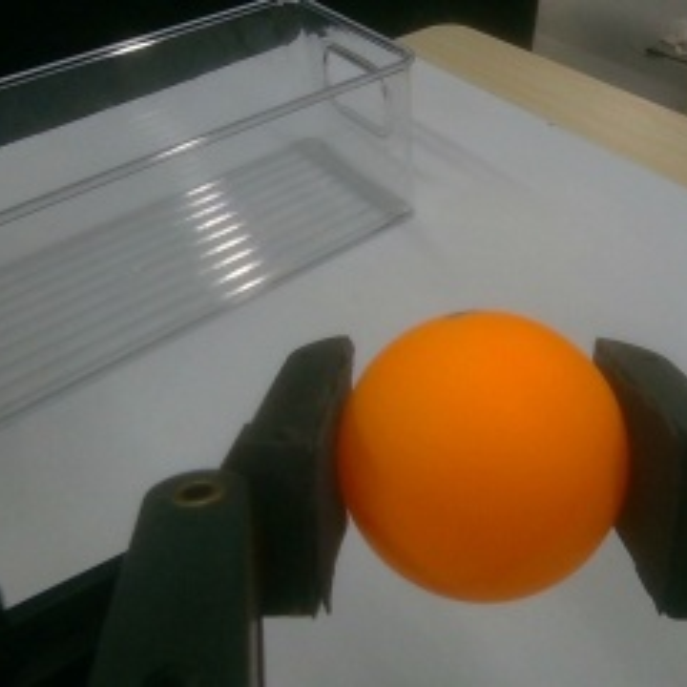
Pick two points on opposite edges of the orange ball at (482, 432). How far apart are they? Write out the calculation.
Real size ≈ 3.3 cm
Endpoints: (482, 313), (482, 599)
Size in the image = 599 - 313 = 286 px
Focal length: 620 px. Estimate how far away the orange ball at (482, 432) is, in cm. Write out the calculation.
Distance from the camera = focal length × real size / size in the image = 620 × 3.3 / 286 = 7.2 cm
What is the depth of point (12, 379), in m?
0.231
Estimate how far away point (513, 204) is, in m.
0.296
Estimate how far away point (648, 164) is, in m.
0.353
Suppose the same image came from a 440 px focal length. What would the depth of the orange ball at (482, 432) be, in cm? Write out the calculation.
Distance from the camera = focal length × real size / size in the image = 440 × 3.3 / 286 = 5.1 cm
